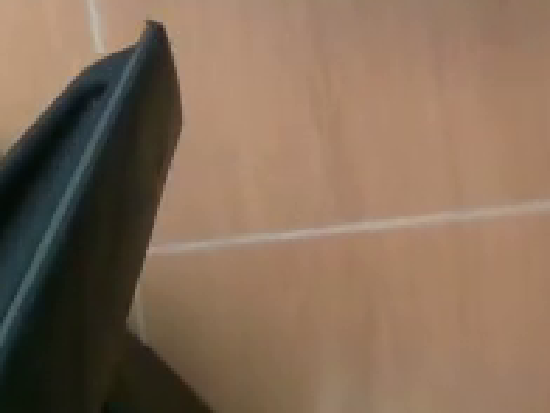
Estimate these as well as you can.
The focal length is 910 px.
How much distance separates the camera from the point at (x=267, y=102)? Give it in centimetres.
64.6 centimetres.

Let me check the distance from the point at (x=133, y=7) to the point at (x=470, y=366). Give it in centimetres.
35.0 centimetres.

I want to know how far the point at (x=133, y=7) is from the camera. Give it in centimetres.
65.0 centimetres.

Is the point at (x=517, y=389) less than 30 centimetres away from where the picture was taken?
No.

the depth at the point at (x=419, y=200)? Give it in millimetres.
638 millimetres.

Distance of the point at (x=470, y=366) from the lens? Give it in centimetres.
65.6 centimetres.

